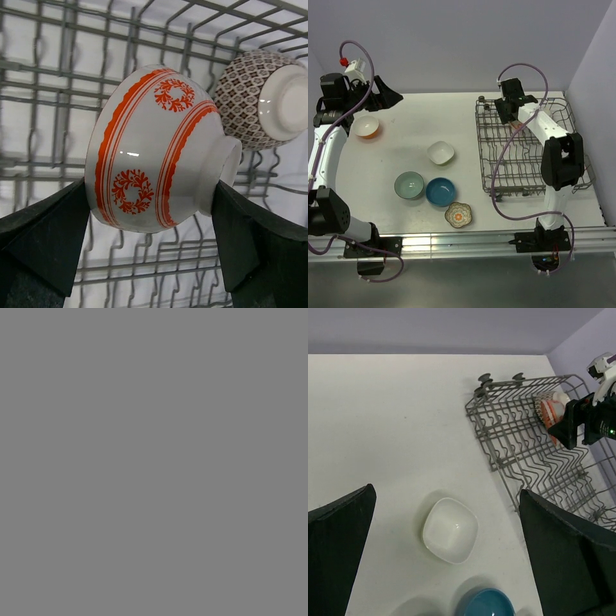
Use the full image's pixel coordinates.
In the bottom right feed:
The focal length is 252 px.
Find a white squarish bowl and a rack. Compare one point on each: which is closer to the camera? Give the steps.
White squarish bowl: pixel (450, 530), depth ≈ 47.4 cm
Rack: pixel (541, 468), depth ≈ 66.8 cm
Depths: 47.4 < 66.8
Answer: white squarish bowl
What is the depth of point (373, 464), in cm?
43.7
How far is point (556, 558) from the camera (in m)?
0.09
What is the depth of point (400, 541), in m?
0.42
